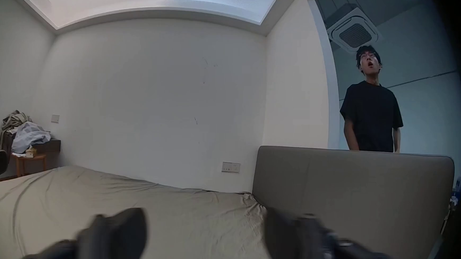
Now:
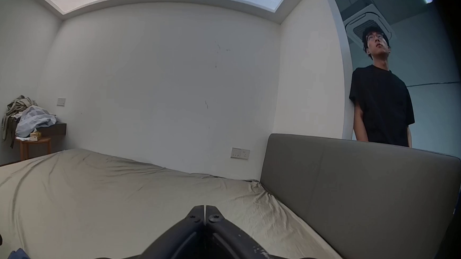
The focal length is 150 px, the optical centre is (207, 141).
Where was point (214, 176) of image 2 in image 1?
[206, 190]
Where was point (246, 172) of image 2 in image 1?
[238, 185]
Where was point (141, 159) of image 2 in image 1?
[134, 176]
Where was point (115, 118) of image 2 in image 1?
[107, 135]
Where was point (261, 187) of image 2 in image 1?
[253, 198]
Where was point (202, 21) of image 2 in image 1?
[190, 37]
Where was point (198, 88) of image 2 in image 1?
[187, 105]
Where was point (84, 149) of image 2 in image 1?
[79, 166]
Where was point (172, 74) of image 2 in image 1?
[161, 92]
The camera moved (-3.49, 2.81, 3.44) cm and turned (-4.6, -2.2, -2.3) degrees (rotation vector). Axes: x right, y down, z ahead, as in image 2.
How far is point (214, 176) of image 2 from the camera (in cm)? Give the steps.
Match in image 1: (206, 190)
Lens distortion: small
With the camera's turn undone = (206, 190) rotated by (4.6, 2.2, 2.3) degrees = (210, 177)
Shift in x = 210 − 214 = -4 px, too small to triangulate
Depth ≈ 138.3 cm
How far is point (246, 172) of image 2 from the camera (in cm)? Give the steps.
Match in image 1: (238, 185)
Lens distortion: small
With the camera's turn undone = (238, 185) rotated by (4.6, 2.2, 2.3) degrees = (242, 174)
Shift in x = 242 − 246 = -4 px, too small to triangulate
Depth ≈ 140.1 cm
